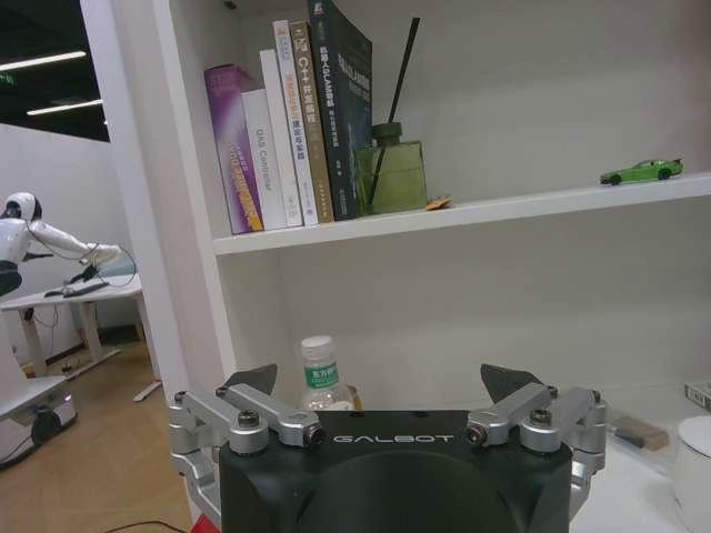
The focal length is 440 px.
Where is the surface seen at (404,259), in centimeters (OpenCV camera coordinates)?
(8.0, -2.2, 72.4)

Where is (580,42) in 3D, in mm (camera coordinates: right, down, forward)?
(331, -340, 640)

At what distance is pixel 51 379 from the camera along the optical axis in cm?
268.6

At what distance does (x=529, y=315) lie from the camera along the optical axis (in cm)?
71.9

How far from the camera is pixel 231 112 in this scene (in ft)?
1.751

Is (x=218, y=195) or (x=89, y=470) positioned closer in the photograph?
(x=218, y=195)

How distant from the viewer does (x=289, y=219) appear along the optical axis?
0.545 m

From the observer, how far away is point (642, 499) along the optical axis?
485mm

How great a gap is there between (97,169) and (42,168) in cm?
67.9

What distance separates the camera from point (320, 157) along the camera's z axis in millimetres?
525

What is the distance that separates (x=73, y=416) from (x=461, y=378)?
2.844 metres

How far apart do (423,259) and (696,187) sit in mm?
372

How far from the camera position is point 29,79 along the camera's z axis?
472.4 cm

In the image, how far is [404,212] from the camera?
54.6cm

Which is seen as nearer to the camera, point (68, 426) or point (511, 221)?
point (511, 221)

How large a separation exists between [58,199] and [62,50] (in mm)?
1602

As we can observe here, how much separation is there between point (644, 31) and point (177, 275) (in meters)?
0.837

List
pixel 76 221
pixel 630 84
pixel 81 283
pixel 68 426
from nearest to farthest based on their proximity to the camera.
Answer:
pixel 630 84 → pixel 68 426 → pixel 81 283 → pixel 76 221

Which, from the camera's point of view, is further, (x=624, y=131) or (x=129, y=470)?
(x=129, y=470)

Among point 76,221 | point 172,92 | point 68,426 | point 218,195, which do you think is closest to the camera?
point 172,92

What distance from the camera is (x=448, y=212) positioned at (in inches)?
18.47

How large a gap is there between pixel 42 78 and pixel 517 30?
5852 mm

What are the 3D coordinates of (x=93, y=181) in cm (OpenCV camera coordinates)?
(-281.2, -97.8, 465.6)
